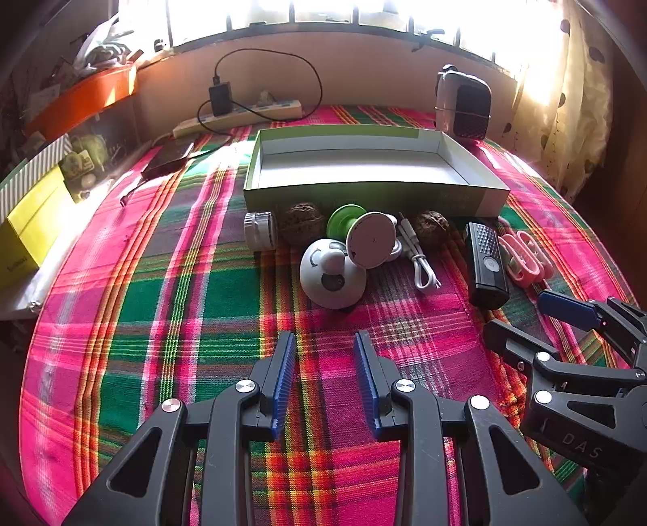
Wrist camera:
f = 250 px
Input: Give your best guess for how wide the white cap at (259,223) is. Report lengths in centimetres. Reply in plain English.
Output: I'd put it at 2.0 cm.
Input: Which is nearest the camera out of the small heater at (464,99) and the white round gadget at (371,234)? Reply in plain English.
Output: Looks like the white round gadget.
